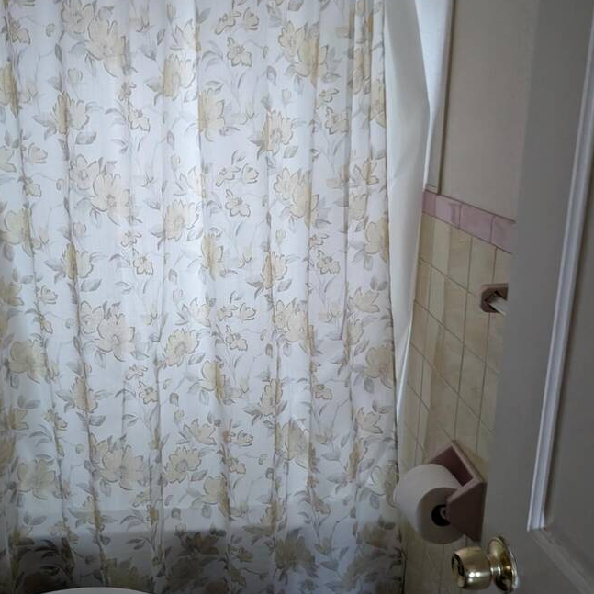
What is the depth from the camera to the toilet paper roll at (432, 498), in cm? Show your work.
Edge pixels: (432, 462), (432, 544)
Real span parallel to the image plane ~ 16.5 cm
Span in the image = 544 - 462 = 82 px
Focal length ~ 640 px
Depth = focal length * real span / span in the image = 640 * 16.5 / 82 = 128.8 cm
